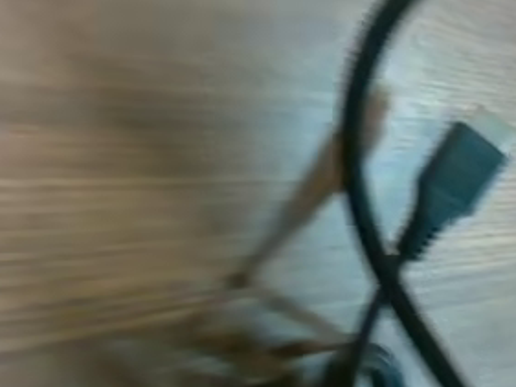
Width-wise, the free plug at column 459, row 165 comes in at 2 centimeters.
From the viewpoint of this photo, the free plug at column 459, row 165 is 18 centimeters away.
